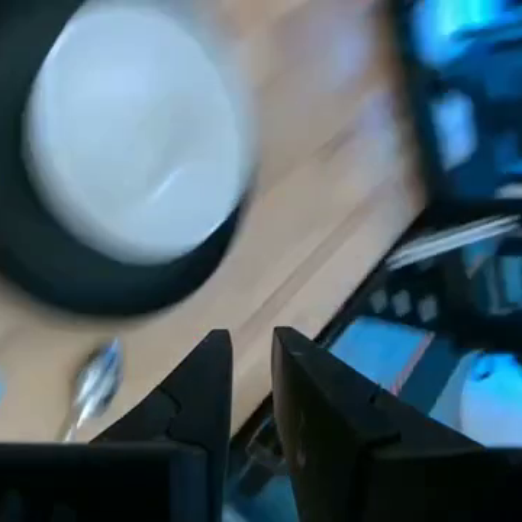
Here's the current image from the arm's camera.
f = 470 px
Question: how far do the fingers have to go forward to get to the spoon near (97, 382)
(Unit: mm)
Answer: approximately 213 millimeters

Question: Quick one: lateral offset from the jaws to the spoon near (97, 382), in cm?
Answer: left by 8.8 centimeters

